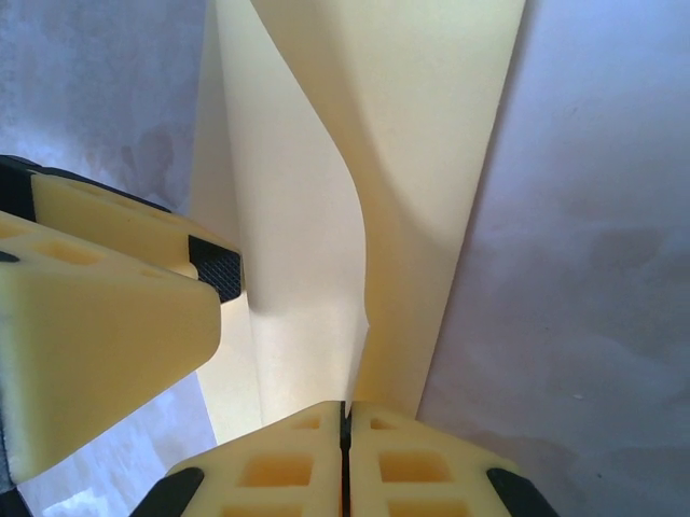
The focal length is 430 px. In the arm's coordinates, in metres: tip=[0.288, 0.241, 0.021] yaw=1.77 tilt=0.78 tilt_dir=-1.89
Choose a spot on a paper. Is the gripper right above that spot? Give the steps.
Paper: at (401, 80)
Going straight down, the gripper lands at: (375, 407)
Gap right in the image: about 0.007 m
Gap up in the image: about 0.074 m
Image right, in the arm's axes = (cos(yaw), sin(yaw)) = (cos(1.77), sin(1.77)) = (-0.198, 0.980)
Image up, in the arm's axes = (-sin(yaw), cos(yaw)) = (-0.980, -0.198)
Move = gap right * image right + gap up * image up = 0.007 * (-0.198, 0.980) + 0.074 * (-0.980, -0.198) = (-0.074, -0.008) m
Target = tip + move = (0.288, 0.241) + (-0.074, -0.008) = (0.214, 0.233) m
Length of the move = sqrt((-0.074)^2 + (-0.008)^2) = 0.074 m
Lined up (within 0.02 m)? 0.074 >= 0.02, so no
